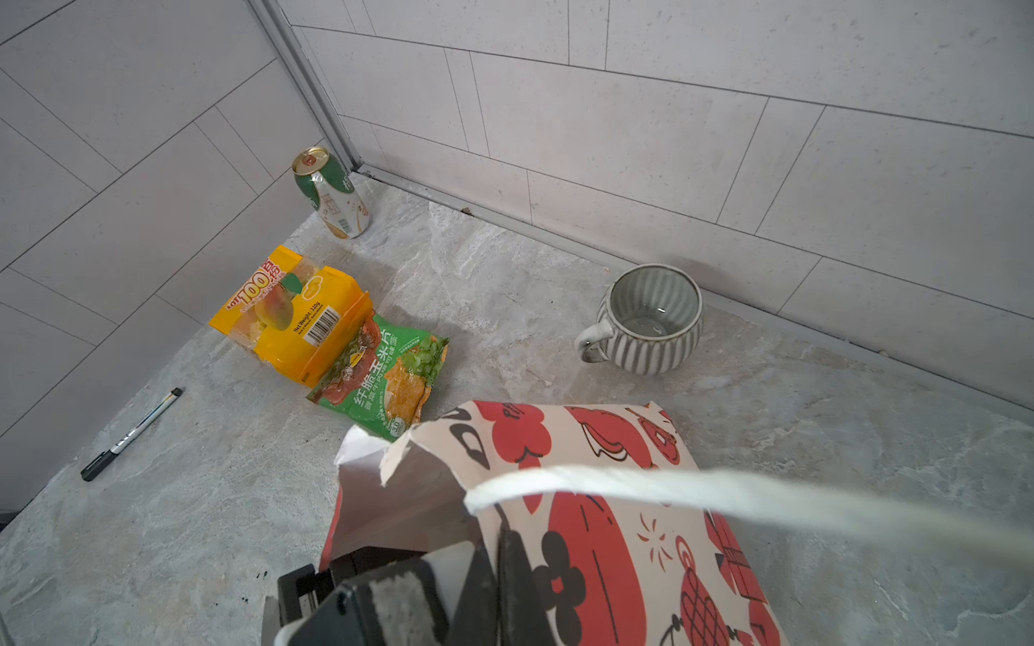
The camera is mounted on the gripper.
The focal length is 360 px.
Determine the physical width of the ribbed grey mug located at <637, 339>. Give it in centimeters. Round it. 9
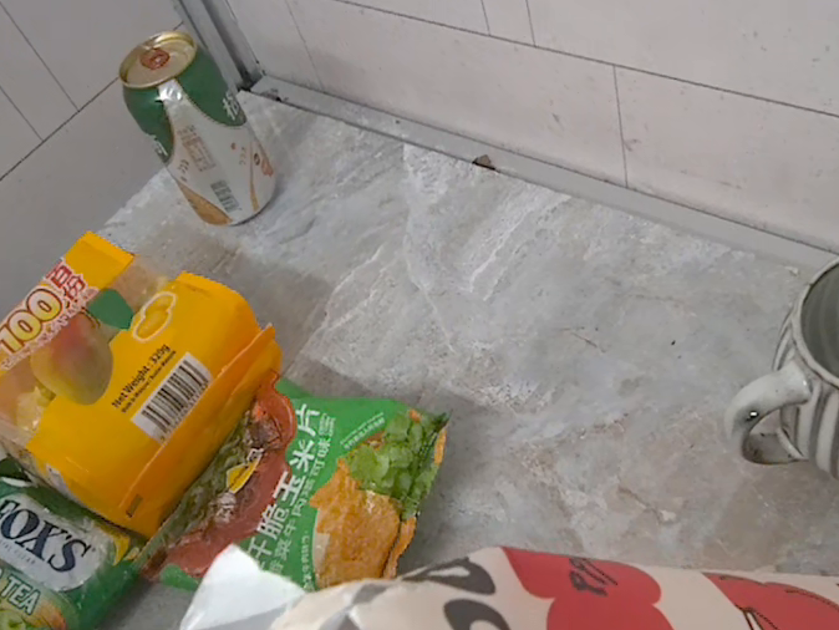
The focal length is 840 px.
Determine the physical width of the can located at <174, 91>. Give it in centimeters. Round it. 6
